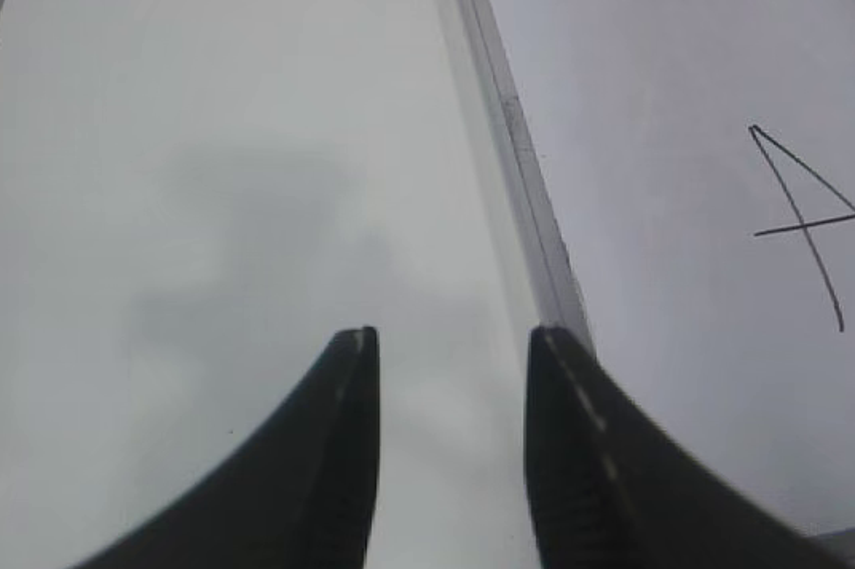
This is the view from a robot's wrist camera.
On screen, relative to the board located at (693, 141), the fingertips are lower.
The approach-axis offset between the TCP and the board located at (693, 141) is 32.1 cm.
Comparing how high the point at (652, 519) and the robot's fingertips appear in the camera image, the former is lower.
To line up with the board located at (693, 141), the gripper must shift right.
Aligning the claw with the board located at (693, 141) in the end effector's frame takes 13.9 cm right and 6.3 cm down.
